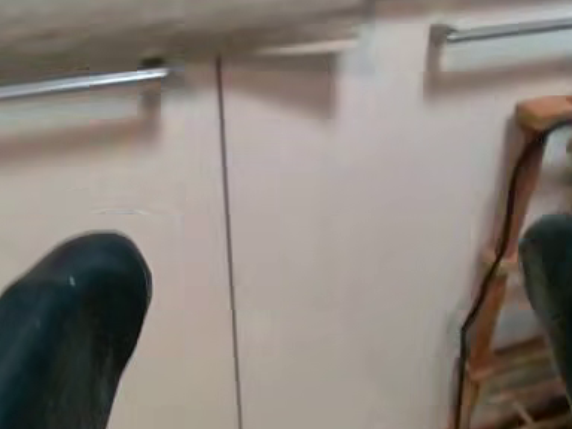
Query: Depth of point [271, 273] minus depth of point [102, 185]?
Result: around 12.5 cm
Query: If you measured from the camera, would the cream cupboard doors at [310, 221] or point [182, 18] be closer?
Result: point [182, 18]
Query: If I drew a straight line from the cream cupboard doors at [310, 221] to point [182, 18], how long would it be?
Result: around 25.1 cm
Query: Find the distance between point [212, 200] and the camera.
Result: around 55.0 cm
Query: Give me the difference in range between point [405, 405] and point [557, 14], the first being farther.
Result: around 30.1 cm
Query: Please give distance of point [557, 14] from point [271, 273].
Result: around 37.6 cm
Query: Please tell me the depth of point [224, 259] as seen from the camera.
Result: around 59.6 cm
